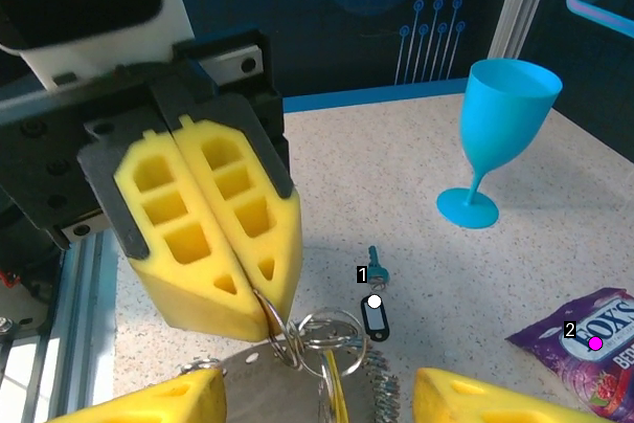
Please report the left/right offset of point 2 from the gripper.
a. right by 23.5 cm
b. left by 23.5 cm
a

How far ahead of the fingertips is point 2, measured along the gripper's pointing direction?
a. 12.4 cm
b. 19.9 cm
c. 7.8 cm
b

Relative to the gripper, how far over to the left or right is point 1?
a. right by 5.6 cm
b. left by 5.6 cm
a

